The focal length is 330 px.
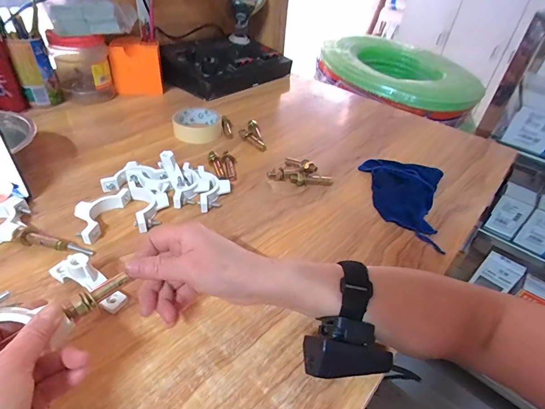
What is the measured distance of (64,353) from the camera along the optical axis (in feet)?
0.719

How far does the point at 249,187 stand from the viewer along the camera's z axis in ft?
1.600

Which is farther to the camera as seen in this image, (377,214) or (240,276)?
(377,214)

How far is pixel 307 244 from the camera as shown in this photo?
1.333 ft

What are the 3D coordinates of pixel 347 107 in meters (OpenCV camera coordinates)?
(0.183, -0.237, 0.804)

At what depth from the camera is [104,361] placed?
0.277 m

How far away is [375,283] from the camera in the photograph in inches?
11.17

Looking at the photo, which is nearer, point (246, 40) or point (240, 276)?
point (240, 276)

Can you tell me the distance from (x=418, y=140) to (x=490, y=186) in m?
0.188

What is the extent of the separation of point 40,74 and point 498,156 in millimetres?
939

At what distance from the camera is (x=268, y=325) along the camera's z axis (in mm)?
317

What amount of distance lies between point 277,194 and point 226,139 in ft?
0.579

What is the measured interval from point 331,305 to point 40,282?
0.950 feet

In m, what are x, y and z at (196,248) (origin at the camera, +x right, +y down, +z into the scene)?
(-0.062, 0.036, 0.268)

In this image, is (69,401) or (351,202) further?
(351,202)

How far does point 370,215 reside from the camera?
1.516ft

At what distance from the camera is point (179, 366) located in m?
0.279

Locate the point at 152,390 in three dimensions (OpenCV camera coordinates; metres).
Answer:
(-0.096, 0.149, 0.264)

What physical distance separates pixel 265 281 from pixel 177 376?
109 mm

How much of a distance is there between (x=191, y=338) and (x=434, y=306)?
0.216 meters

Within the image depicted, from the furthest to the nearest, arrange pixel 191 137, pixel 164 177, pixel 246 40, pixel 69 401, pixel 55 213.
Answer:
pixel 246 40 > pixel 191 137 > pixel 164 177 > pixel 55 213 > pixel 69 401

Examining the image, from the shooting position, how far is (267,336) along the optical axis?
0.308 metres

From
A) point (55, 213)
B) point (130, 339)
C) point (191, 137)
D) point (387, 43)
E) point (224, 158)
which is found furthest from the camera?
point (387, 43)
